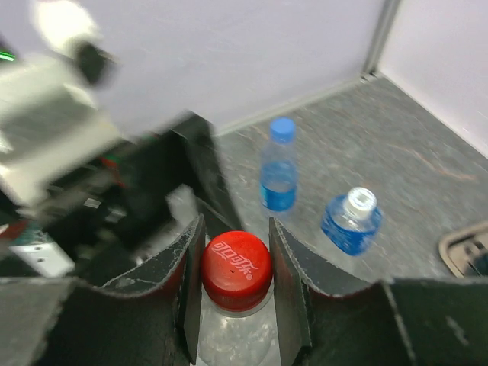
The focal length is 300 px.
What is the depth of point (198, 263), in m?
0.114
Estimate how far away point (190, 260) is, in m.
0.097
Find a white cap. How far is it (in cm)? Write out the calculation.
Pixel: (360, 203)
Edge pixels: (351, 216), (368, 190)
Span in pixels = √((368 - 351)² + (216 - 190)²) = 31 px
True span ≈ 3.5 cm
Depth = focal length × true span / span in pixels = 300 × 3.5 / 31 = 33.9 cm
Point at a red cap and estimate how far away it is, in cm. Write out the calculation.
Pixel: (236, 258)
Edge pixels: (236, 231), (236, 311)
Span in pixels = 311 - 231 = 80 px
True span ≈ 3.2 cm
Depth = focal length × true span / span in pixels = 300 × 3.2 / 80 = 12.0 cm
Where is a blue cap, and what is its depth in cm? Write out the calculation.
Pixel: (282, 129)
Edge pixels: (270, 130), (295, 130)
Span in pixels = 295 - 270 = 25 px
True span ≈ 3.3 cm
Depth = focal length × true span / span in pixels = 300 × 3.3 / 25 = 39.6 cm
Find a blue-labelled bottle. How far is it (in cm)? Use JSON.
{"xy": [278, 155], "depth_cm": 42.2}
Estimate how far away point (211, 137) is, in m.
0.179
